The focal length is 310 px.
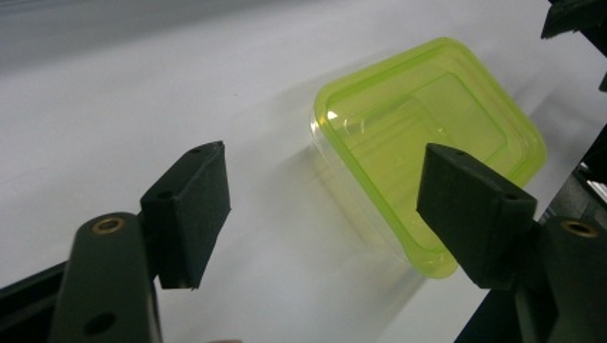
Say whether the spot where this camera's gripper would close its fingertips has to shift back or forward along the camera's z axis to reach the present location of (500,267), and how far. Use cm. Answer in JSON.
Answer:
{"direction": "back", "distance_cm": 2.8}

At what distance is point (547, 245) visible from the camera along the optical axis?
67mm

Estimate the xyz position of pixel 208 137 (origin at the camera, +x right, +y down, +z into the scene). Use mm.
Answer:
(-57, -20, 187)

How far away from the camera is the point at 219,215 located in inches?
4.12

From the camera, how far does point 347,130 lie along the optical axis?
223 millimetres

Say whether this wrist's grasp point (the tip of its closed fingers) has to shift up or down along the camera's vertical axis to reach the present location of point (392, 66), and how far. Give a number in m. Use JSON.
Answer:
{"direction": "up", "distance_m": 0.062}

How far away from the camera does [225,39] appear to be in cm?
22.0

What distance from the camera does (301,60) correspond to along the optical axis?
0.779 ft

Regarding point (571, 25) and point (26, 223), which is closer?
point (26, 223)

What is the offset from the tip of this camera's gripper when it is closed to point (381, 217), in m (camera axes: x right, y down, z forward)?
(0.033, 0.027, 0.042)

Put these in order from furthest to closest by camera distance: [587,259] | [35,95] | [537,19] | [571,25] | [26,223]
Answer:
[537,19] > [571,25] > [35,95] > [26,223] > [587,259]

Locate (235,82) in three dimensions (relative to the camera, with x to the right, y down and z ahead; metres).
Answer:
(-0.046, -0.061, 0.209)

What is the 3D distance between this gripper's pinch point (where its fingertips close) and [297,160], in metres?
0.095

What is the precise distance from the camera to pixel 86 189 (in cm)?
15.3

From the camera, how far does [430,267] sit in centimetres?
14.6

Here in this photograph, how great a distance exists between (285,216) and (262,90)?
90 mm

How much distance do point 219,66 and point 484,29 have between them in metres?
0.316

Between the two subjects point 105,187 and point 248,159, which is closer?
point 105,187

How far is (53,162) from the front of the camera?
0.501ft

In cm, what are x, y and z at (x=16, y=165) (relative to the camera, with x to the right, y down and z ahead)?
(-13.7, -0.3, 14.7)

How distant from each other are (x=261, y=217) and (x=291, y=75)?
11.1 cm

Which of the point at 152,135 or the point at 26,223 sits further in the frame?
the point at 152,135

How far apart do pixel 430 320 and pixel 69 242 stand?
201 mm

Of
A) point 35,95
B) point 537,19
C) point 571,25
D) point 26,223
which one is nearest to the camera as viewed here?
point 26,223

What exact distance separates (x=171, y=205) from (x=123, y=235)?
0.012 metres

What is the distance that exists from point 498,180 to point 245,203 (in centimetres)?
13.0

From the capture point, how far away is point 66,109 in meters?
0.165
